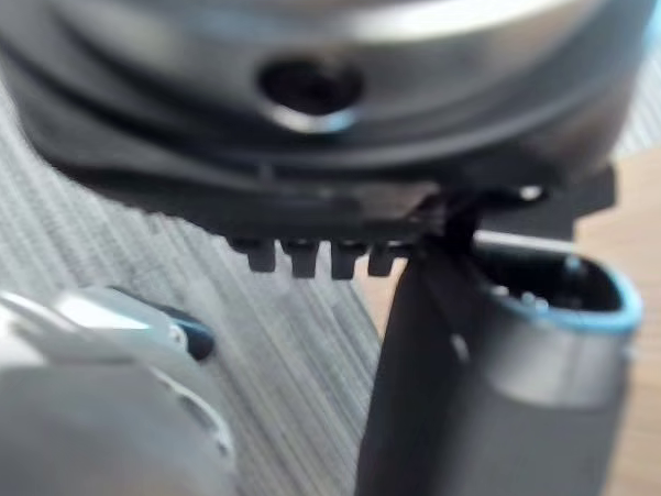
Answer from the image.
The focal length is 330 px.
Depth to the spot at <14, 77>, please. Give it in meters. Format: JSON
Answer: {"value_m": 0.041}
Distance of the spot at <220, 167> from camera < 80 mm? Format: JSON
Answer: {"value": true}
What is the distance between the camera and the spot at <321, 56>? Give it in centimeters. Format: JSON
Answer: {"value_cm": 4.5}
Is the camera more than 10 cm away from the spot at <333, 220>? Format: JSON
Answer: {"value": false}
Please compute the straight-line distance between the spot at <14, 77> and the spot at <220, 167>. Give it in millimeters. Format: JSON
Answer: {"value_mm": 26}
